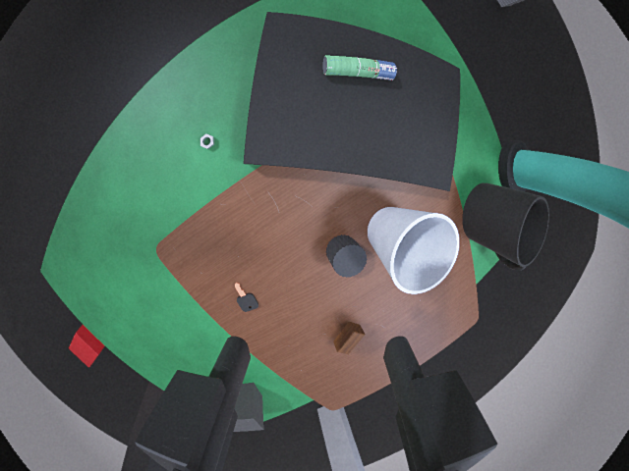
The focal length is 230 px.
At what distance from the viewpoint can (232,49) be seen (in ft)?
0.551

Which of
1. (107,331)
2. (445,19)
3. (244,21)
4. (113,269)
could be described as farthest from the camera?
(445,19)

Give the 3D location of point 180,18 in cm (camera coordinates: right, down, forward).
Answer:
(-60.5, -98.2, 56.9)

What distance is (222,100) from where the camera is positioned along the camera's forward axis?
0.608 ft

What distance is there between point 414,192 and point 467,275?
0.610 ft

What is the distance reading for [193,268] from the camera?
0.233 metres

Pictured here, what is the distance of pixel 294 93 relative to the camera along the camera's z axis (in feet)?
0.566

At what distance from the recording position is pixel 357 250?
0.225 meters

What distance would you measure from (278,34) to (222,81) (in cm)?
7.1

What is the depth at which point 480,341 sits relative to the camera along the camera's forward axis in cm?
166.7

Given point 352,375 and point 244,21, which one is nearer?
point 244,21

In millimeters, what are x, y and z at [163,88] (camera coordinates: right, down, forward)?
(-156, -151, 167)

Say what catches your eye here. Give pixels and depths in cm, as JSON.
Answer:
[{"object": "cap", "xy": [346, 255], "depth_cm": 22.5}, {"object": "cup", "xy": [417, 248], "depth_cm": 24.0}, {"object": "key", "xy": [246, 299], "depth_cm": 25.3}, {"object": "block", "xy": [349, 338], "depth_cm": 27.5}, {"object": "box", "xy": [351, 107], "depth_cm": 18.4}, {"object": "battery", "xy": [359, 67], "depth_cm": 15.7}]

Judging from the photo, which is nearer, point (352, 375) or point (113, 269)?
point (113, 269)

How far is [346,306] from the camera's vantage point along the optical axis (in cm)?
28.5

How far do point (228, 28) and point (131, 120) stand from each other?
14.1 centimetres

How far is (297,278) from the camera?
25.9 centimetres

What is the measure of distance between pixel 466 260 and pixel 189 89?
0.426m
